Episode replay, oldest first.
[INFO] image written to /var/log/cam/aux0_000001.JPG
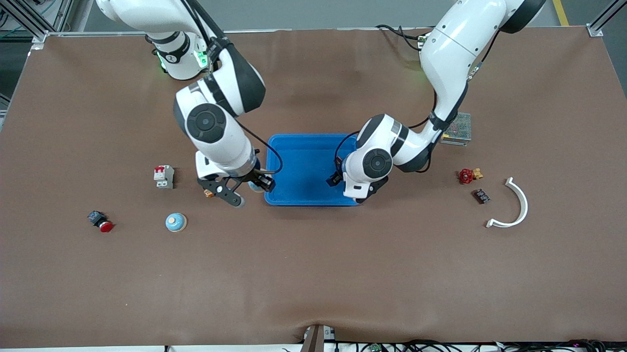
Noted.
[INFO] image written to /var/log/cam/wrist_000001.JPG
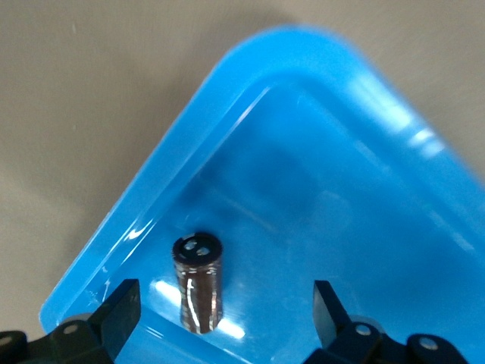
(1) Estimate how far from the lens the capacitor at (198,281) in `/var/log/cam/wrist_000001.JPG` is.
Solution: 162 millimetres.
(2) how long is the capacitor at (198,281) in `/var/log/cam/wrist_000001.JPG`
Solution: 65 millimetres.
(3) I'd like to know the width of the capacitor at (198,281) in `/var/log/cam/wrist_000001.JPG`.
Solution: 25 millimetres.
